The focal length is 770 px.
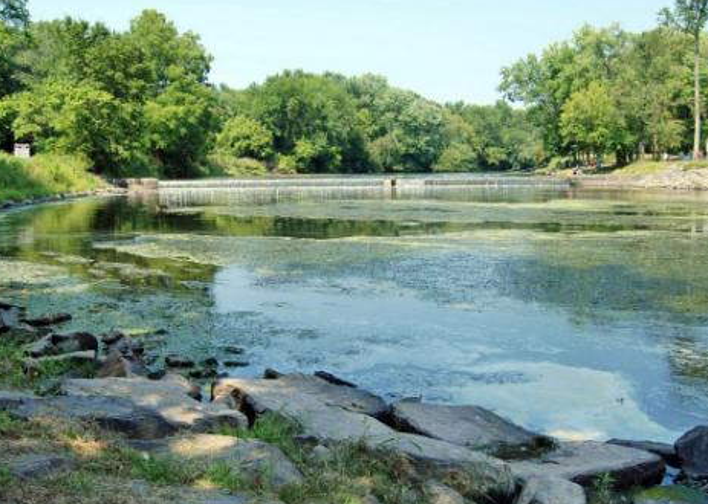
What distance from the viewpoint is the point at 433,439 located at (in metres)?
6.26

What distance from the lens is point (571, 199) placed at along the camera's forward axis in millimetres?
43026

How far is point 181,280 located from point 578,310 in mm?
7555

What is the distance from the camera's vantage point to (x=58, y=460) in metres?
4.40

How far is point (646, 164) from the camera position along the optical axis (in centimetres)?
6640

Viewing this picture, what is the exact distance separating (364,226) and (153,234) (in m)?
7.01

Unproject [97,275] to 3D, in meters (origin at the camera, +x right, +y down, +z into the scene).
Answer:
(-5.18, 0.48, 15.72)

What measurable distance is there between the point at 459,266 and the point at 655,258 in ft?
15.8

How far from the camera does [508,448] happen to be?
6.62 m

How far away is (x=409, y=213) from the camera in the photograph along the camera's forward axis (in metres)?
33.2

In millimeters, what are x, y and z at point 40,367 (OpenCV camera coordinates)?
(-3175, 1170, 7916)

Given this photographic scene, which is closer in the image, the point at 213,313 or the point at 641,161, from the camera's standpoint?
the point at 213,313

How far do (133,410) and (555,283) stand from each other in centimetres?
1066

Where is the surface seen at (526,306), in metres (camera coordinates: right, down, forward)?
(2.87, 0.90, 12.80)

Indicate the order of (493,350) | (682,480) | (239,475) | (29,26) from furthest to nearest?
(29,26), (493,350), (682,480), (239,475)

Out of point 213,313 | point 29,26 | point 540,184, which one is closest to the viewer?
point 213,313

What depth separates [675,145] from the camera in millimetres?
69063

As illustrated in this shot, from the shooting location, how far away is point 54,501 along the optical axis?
3.86 metres

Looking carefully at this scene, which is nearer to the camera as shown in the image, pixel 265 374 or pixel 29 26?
pixel 265 374

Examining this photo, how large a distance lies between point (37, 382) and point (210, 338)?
3582 mm

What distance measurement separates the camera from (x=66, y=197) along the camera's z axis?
1659 inches

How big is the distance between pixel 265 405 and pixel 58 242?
54.9 feet

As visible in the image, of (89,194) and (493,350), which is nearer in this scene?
(493,350)
